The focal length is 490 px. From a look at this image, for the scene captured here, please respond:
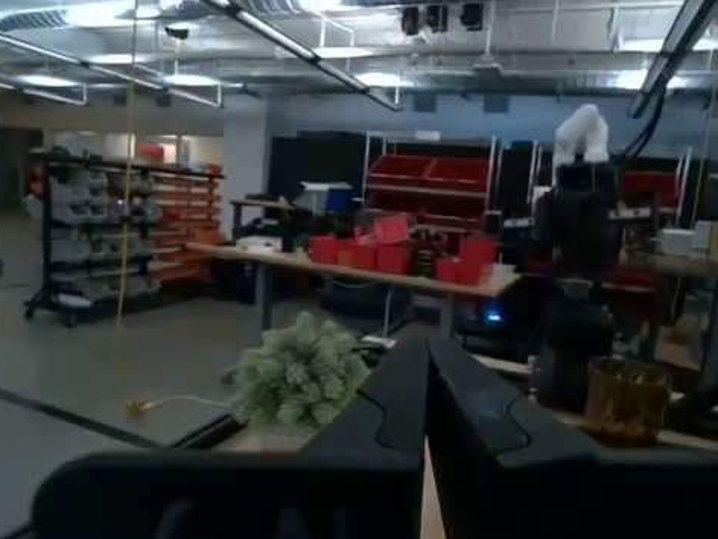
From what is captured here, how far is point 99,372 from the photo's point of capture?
2.882m

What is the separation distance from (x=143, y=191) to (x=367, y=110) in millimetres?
2112

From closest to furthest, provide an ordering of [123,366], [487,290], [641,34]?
[487,290] → [123,366] → [641,34]

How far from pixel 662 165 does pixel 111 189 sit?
419.9 cm

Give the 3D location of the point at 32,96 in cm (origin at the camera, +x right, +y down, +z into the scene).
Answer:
(-318.1, -168.6, 496.6)

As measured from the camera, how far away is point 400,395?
74 mm

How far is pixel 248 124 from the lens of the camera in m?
4.886

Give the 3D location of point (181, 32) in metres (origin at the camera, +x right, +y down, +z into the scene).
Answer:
(-1.559, -2.088, 4.435)

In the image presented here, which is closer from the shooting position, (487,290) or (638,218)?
(638,218)

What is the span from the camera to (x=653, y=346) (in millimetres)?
2811

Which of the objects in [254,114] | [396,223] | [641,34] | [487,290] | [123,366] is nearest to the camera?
[487,290]

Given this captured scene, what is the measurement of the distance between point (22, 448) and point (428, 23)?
3.702 metres

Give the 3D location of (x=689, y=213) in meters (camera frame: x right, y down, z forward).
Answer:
(2.450, -0.411, 3.497)

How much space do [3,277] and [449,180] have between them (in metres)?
4.196

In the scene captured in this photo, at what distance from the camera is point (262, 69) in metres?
4.698

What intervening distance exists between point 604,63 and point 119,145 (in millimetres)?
4237

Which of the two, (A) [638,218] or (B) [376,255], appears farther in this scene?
(B) [376,255]

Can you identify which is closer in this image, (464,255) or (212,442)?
(212,442)

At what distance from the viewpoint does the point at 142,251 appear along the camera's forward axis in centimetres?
422.8

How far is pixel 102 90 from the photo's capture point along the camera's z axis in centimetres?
489.5

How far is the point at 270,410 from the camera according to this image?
47.7cm

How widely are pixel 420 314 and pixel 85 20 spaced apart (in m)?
3.460

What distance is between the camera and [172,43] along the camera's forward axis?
4551 mm
